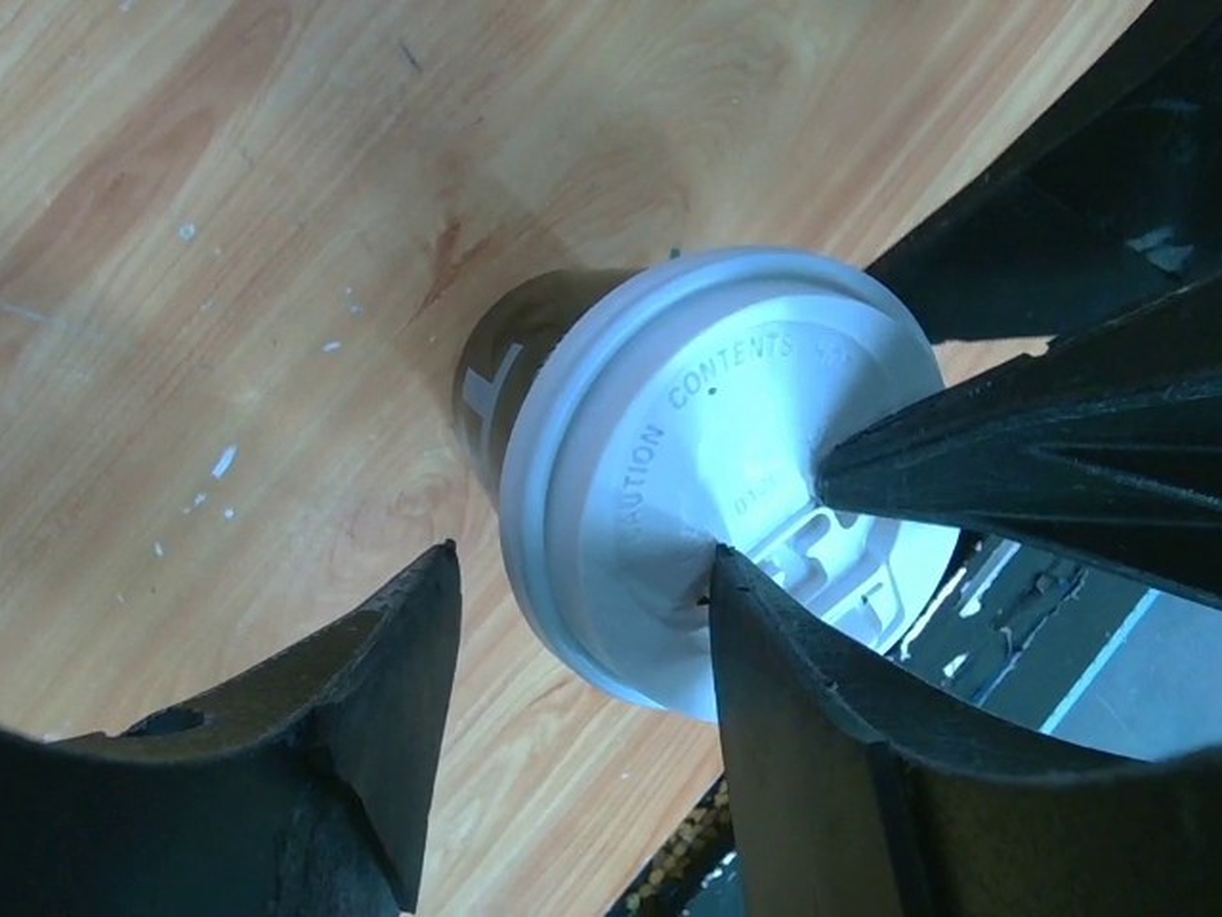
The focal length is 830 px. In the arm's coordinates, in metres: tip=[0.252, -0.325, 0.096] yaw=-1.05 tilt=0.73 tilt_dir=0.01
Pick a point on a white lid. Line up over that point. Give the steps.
White lid: pixel (747, 352)
Going straight down, the gripper lands at: (583, 562)
Gap right in the image: about 0.022 m
Gap up in the image: about 0.040 m
Image right, in the arm's axes = (cos(yaw), sin(yaw)) = (cos(-1.05), sin(-1.05)) = (0.498, -0.867)
Image up, in the arm's axes = (-sin(yaw), cos(yaw)) = (0.867, 0.498)
Move = gap right * image right + gap up * image up = 0.022 * (0.498, -0.867) + 0.040 * (0.867, 0.498) = (0.046, 0.001) m
New position = tip + move = (0.252, -0.325) + (0.046, 0.001) = (0.298, -0.324) m
Distance to move = sqrt(0.046^2 + 0.001^2) = 0.046 m
Already lined up (within 0.02 m)? 0.046 >= 0.02, so no
